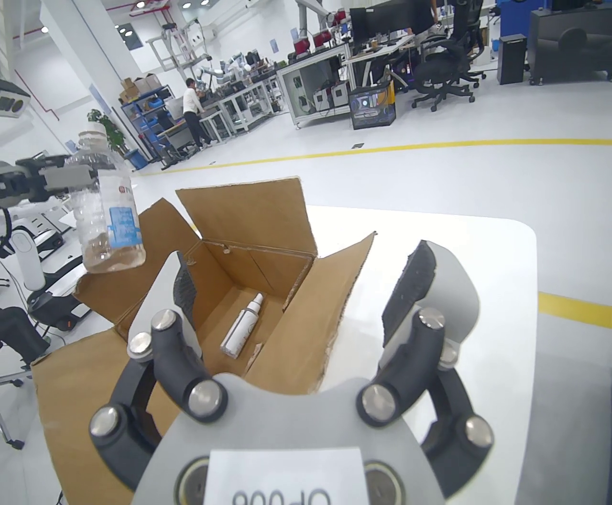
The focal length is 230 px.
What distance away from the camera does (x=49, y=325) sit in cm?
173.1

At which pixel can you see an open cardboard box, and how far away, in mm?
[249, 225], 402 mm

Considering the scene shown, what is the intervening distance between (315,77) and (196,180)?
246.0cm

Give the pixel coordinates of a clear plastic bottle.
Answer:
(106, 211)

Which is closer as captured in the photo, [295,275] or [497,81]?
[295,275]

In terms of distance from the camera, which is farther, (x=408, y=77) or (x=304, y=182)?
(x=408, y=77)

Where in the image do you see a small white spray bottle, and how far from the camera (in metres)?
[243,327], 0.461 metres

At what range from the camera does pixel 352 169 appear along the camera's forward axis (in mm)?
2188

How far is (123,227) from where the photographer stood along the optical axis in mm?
263

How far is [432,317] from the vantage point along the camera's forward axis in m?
0.08

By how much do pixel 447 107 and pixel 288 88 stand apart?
2.31m

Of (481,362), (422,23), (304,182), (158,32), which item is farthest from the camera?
(158,32)

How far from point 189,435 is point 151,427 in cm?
2.9

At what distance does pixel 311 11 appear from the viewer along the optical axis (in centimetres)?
356.1

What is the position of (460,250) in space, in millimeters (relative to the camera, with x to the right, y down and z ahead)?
(336, 5, 443)

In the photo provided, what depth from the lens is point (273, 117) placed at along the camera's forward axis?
5.25 meters

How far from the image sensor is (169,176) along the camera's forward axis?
14.263 feet

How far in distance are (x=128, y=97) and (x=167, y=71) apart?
135.5cm

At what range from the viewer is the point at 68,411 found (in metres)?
0.23

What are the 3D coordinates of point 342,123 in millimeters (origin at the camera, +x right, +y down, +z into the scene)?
(730, -1850, 3335)
